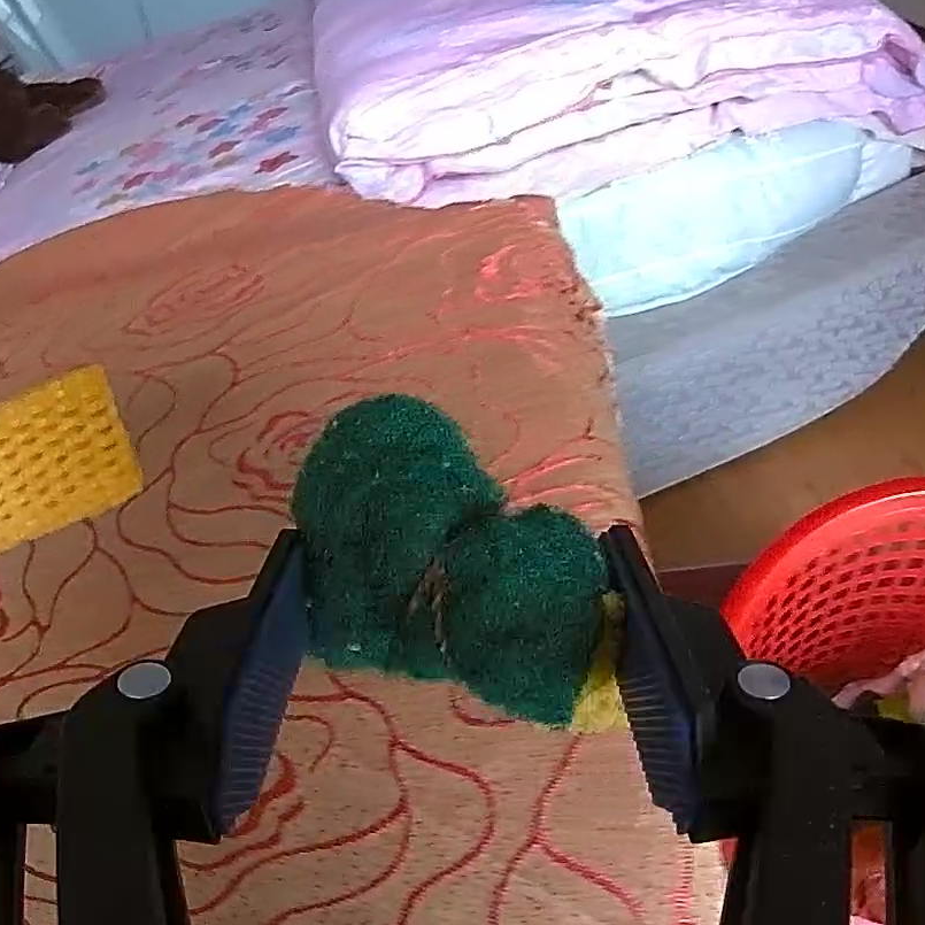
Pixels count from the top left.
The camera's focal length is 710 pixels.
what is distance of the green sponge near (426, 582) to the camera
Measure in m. 0.105
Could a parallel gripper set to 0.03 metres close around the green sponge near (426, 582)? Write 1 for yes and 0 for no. 0
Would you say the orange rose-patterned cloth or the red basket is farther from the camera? red basket
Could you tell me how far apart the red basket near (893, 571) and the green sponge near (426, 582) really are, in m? 0.263
